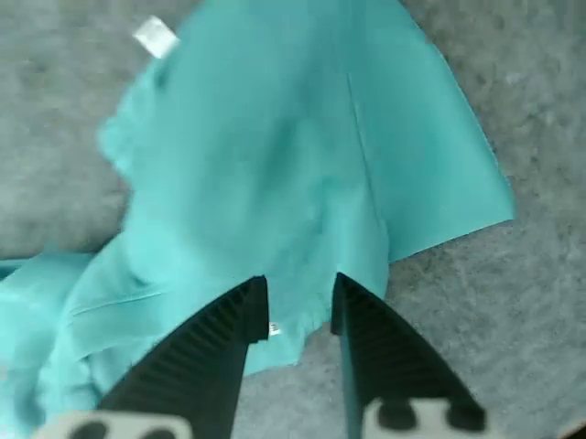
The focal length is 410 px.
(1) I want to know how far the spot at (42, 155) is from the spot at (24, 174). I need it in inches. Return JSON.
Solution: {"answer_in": 0.6}
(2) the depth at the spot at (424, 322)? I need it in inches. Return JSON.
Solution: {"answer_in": 8.6}
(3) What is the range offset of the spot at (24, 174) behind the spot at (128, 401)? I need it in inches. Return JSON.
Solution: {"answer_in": 5.6}
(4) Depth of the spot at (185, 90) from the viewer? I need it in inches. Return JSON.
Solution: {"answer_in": 7.9}
